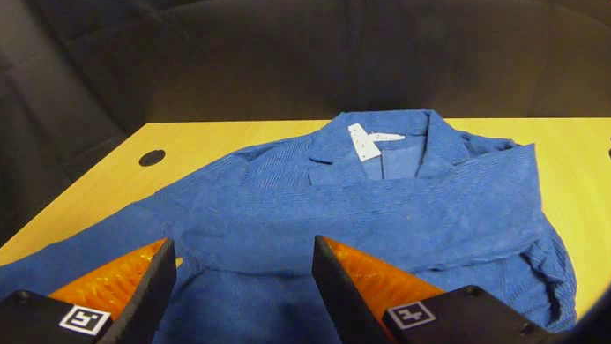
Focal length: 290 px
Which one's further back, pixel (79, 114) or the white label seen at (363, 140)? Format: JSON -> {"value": "pixel (79, 114)"}
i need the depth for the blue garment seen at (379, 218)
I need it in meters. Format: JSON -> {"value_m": 0.294}
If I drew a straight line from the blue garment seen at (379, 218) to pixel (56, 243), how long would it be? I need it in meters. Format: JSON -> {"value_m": 0.431}
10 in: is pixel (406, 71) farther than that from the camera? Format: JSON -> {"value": true}
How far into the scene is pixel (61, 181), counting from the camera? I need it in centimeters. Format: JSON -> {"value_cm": 60.6}
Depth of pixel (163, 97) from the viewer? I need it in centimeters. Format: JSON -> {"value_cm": 52.2}
